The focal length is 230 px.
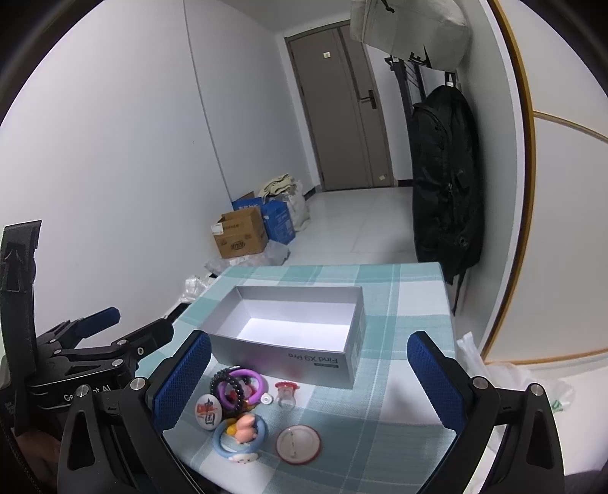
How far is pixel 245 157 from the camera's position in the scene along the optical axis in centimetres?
155.2

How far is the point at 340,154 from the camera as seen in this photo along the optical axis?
236.4 cm

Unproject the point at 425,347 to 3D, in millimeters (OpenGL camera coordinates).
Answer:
(48, -35, -86)

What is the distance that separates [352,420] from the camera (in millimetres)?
181

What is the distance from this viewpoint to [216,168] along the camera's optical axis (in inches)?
51.18

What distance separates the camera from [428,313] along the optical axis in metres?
0.27

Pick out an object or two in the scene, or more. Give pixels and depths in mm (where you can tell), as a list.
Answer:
- box [304, 357]: 202 mm
- red toy ring [286, 391]
- red-rimmed badge [298, 439]: 171 mm

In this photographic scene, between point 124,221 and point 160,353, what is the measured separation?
33.17 inches

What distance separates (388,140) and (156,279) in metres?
2.34

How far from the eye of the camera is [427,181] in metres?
0.42

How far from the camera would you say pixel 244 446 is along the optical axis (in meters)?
0.17

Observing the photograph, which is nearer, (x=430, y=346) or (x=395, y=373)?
(x=430, y=346)

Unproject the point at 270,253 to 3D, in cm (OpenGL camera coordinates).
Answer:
(-22.1, 6.1, -129.5)

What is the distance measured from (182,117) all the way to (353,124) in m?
1.75

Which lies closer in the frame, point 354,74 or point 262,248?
point 262,248

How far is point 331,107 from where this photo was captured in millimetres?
2089

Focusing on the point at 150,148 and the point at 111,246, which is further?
the point at 150,148

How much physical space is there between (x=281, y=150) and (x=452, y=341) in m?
2.15
